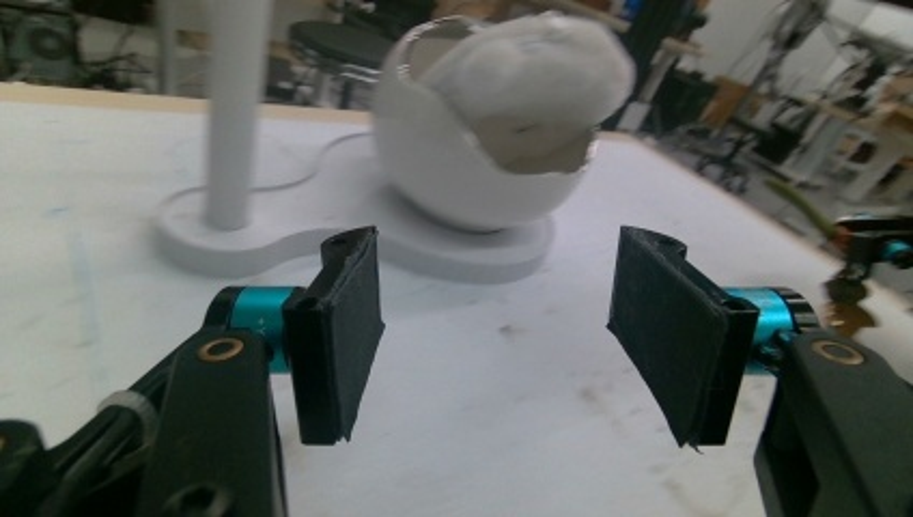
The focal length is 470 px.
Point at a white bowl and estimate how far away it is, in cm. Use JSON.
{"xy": [485, 162], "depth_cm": 23.3}
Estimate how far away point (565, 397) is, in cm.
22.3
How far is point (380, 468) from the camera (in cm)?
16.5
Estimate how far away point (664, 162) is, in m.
0.656
